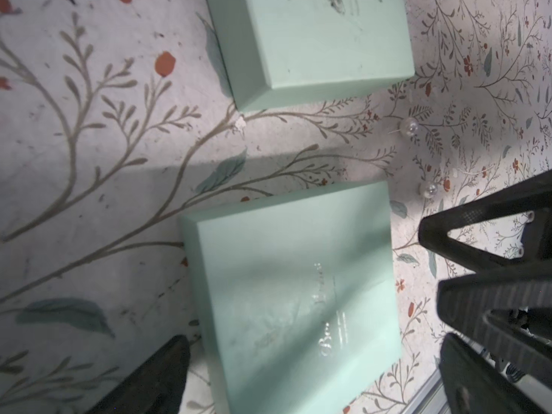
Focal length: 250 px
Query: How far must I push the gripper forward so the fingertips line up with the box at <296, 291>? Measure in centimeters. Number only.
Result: 1.0
